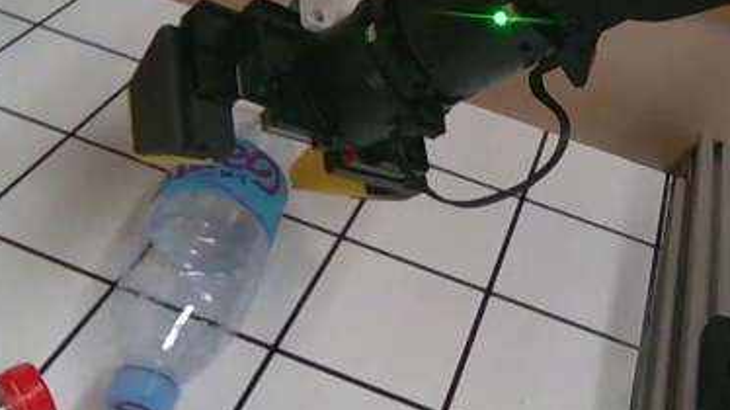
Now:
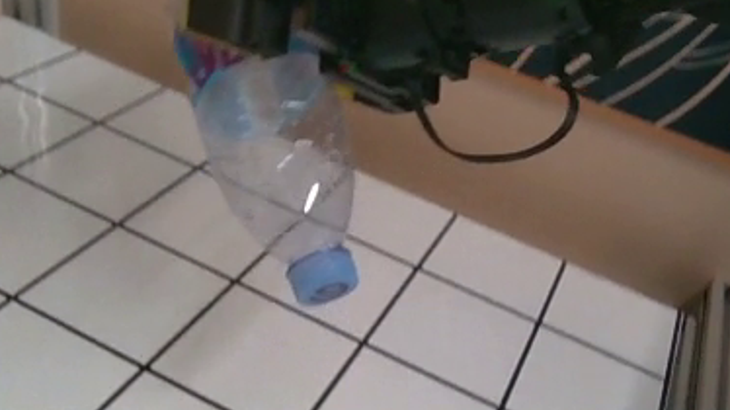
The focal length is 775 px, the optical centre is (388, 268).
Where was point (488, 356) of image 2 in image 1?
[473, 239]
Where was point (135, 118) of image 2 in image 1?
[78, 15]
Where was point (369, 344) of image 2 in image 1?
[348, 237]
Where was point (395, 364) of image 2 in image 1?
[376, 255]
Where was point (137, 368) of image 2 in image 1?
[108, 285]
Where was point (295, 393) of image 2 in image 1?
[275, 296]
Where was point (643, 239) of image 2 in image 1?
[627, 99]
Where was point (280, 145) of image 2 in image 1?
moved
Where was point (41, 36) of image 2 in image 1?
out of view
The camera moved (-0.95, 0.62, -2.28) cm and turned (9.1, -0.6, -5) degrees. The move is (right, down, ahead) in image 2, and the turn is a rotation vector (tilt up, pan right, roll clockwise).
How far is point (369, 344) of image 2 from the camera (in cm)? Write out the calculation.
In image 1: (348, 237)
Lens distortion: small
Corrected for the turn = (348, 237) rotated by (-9.1, 0.6, 5) degrees = (353, 357)
Shift in x = 353 - 369 = -16 px
Pixels from centre = 353 - 388 = -35 px
Depth = (focal length · move right - pixels from centre · move ahead) / shift = (775 · (-0.95) - (-35) · (-2.28)) / (-16) = (-736.25 - 79.8) / (-16) = -816.05 / (-16) = 51.0 cm
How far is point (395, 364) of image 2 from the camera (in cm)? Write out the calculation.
In image 1: (376, 255)
Lens distortion: small
Corrected for the turn = (376, 255) rotated by (-9.1, 0.6, 5) degrees = (380, 378)
Shift in x = 380 - 395 = -15 px
Pixels from centre = 380 - 388 = -8 px
Depth = (focal length · move right - pixels from centre · move ahead) / shift = (775 · (-0.95) - (-8) · (-2.28)) / (-15) = (-736.25 - 18.24) / (-15) = -754.49 / (-15) = 50.3 cm
